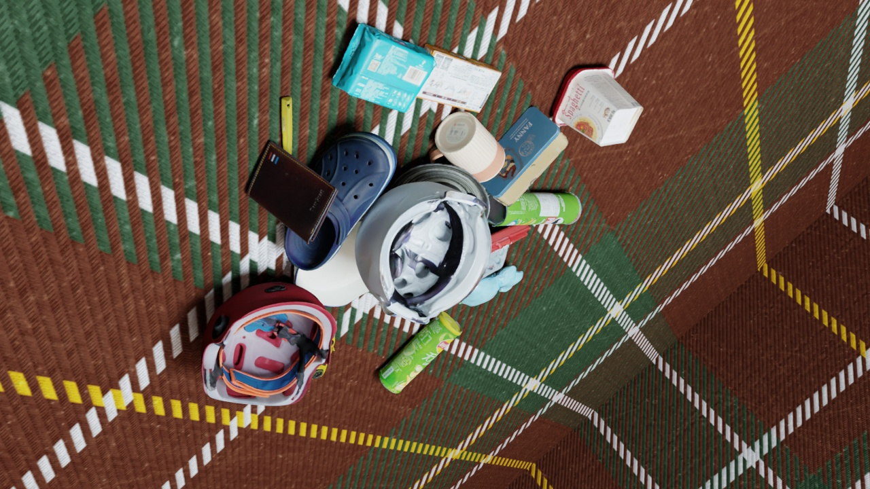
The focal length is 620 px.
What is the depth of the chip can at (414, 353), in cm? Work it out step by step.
Opposite edges: (383, 386), (455, 320)
Physical size across the line of sight ≈ 22.6 cm
Size in pixels = sqrt((455 - 383)^2 + (386 - 320)^2) = 98 px
Distance = focal length * physical size / size in pixels = 620 * 22.6 / 98 = 143.0 cm
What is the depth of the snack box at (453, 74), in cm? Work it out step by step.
Opposite edges: (424, 47), (501, 73)
Physical size across the line of sight ≈ 12.6 cm
Size in pixels = sqrt((501 - 424)^2 + (73 - 47)^2) = 81 px
Distance = focal length * physical size / size in pixels = 620 * 12.6 / 81 = 96.4 cm
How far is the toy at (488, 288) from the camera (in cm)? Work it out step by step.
Opposite edges: (461, 302), (522, 271)
Physical size across the line of sight ≈ 15.9 cm
Size in pixels = sqrt((522 - 461)^2 + (302 - 271)^2) = 68 px
Distance = focal length * physical size / size in pixels = 620 * 15.9 / 68 = 145.0 cm
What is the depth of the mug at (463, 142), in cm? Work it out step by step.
Opposite edges: (435, 130), (504, 161)
Physical size across the line of sight ≈ 12.8 cm
Size in pixels = sqrt((504 - 435)^2 + (161 - 130)^2) = 76 px
Distance = focal length * physical size / size in pixels = 620 * 12.8 / 76 = 104.4 cm
